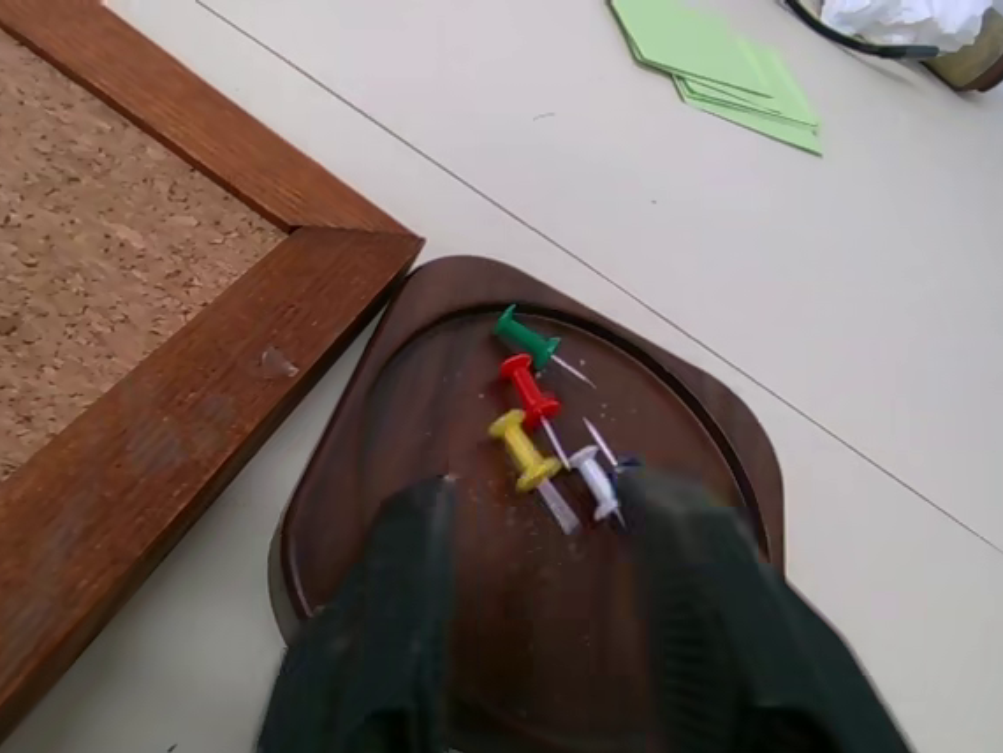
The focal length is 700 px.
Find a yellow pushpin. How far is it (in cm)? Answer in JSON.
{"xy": [537, 467], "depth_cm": 13.1}
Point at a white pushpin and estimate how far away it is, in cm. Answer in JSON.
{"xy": [585, 458], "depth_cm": 13.8}
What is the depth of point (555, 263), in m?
0.18
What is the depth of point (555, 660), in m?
0.12
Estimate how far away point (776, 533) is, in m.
0.15
